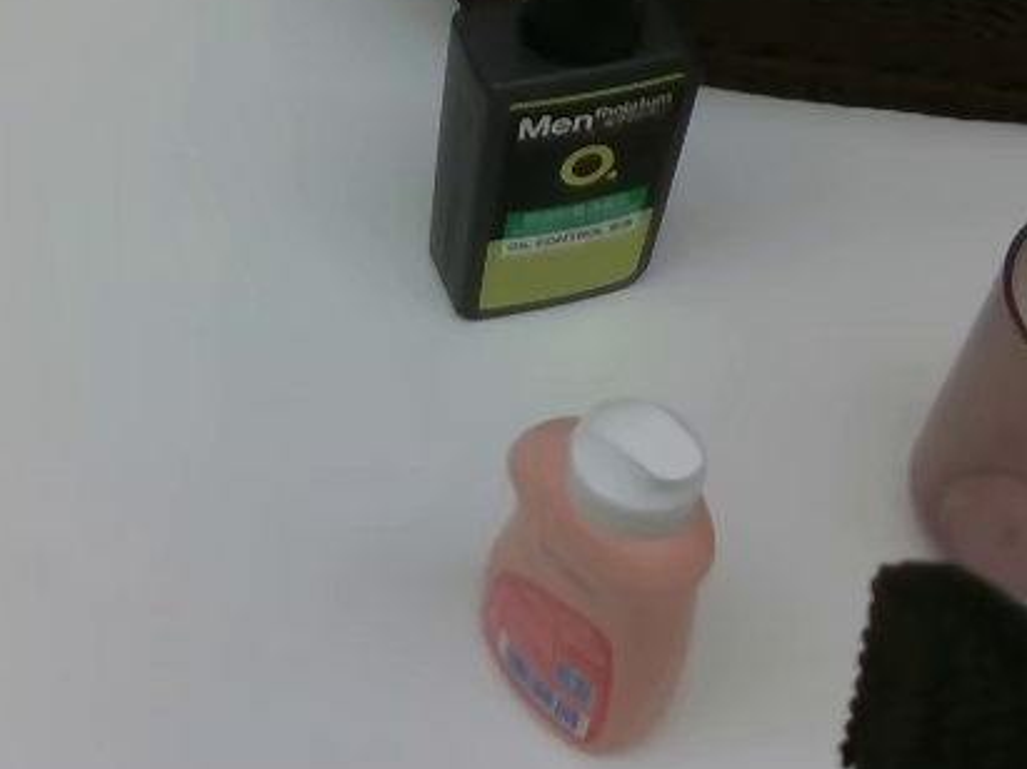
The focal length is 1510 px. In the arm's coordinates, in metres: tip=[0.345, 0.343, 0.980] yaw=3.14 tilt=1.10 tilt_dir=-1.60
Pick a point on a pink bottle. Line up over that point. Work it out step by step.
Pink bottle: pixel (603, 580)
Spot straight below the gripper: below the image
Offset right in the image ≈ 0.081 m
Offset up in the image ≈ 0.124 m
Image right, in the arm's axes = (cos(yaw), sin(yaw)) = (cos(3.14), sin(3.14)) = (-1.000, 0.002)
Image up, in the arm's axes = (-sin(yaw), cos(yaw)) = (-0.002, -1.000)
Move = offset right · image right + offset up · image up = 0.081 · (-1.000, 0.002) + 0.124 · (-0.002, -1.000) = (-0.081, -0.124) m
New position = tip + move = (0.345, 0.343) + (-0.081, -0.124) = (0.264, 0.219) m
Distance to move = √((-0.081)² + (-0.124)²) = 0.148 m
Lined up before the move (within 0.02 m)? 0.148 ≥ 0.02, so no
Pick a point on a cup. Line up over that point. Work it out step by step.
Cup: pixel (1023, 395)
Spot straight below the gripper: below the image
Offset right in the image ≈ 0.196 m
Offset up in the image ≈ 0.172 m
Image right, in the arm's axes = (cos(yaw), sin(yaw)) = (cos(3.14), sin(3.14)) = (-1.000, 0.002)
Image up, in the arm's axes = (-sin(yaw), cos(yaw)) = (-0.002, -1.000)
Move = offset right · image right + offset up · image up = 0.196 · (-1.000, 0.002) + 0.172 · (-0.002, -1.000) = (-0.196, -0.172) m
New position = tip + move = (0.345, 0.343) + (-0.196, -0.172) = (0.149, 0.171) m
Distance to move = √((-0.196)² + (-0.172)²) = 0.261 m
Lined up before the move (within 0.02 m)? 0.261 ≥ 0.02, so no
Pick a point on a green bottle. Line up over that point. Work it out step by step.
Green bottle: pixel (560, 156)
Spot straight below the gripper: below the image
Offset right in the image ≈ 0.087 m
Offset up in the image ≈ 0.271 m
Image right, in the arm's axes = (cos(yaw), sin(yaw)) = (cos(3.14), sin(3.14)) = (-1.000, 0.002)
Image up, in the arm's axes = (-sin(yaw), cos(yaw)) = (-0.002, -1.000)
Move = offset right · image right + offset up · image up = 0.087 · (-1.000, 0.002) + 0.271 · (-0.002, -1.000) = (-0.088, -0.271) m
New position = tip + move = (0.345, 0.343) + (-0.088, -0.271) = (0.257, 0.072) m
Distance to move = √((-0.088)² + (-0.271)²) = 0.285 m
Lined up before the move (within 0.02 m)? 0.285 ≥ 0.02, so no
